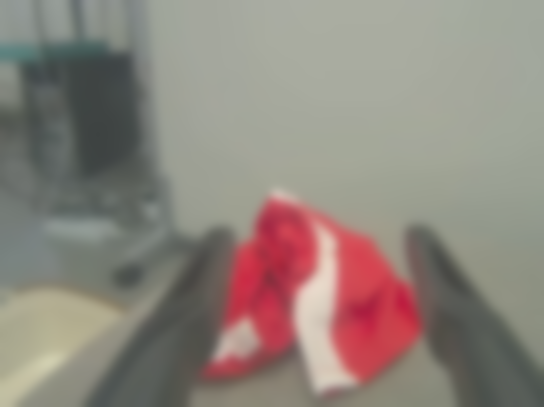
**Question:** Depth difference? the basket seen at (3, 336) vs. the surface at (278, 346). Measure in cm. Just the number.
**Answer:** 48.2

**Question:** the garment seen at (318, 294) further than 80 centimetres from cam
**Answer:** No.

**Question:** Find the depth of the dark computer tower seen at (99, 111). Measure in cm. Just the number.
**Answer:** 184.2

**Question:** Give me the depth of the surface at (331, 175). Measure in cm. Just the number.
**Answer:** 88.4

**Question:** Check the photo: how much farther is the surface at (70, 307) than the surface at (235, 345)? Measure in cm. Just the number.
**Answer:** 52.0

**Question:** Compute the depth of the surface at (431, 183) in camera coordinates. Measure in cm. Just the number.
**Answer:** 78.3

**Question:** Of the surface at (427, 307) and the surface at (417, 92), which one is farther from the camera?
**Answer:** surface at (417, 92)

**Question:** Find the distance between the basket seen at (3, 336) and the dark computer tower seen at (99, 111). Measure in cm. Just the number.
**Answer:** 124.5

